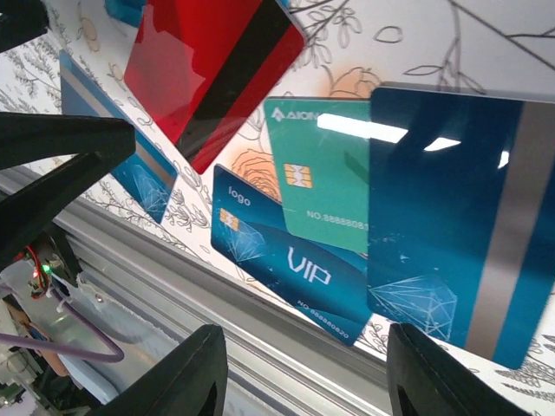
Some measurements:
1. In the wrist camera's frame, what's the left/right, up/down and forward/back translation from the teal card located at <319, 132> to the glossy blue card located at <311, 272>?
Left by 2 mm / down by 50 mm / forward by 38 mm
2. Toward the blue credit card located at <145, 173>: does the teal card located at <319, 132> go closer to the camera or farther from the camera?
Farther
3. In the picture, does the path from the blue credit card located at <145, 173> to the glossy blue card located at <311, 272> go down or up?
Down
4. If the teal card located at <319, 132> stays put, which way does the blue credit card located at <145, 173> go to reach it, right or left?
Right
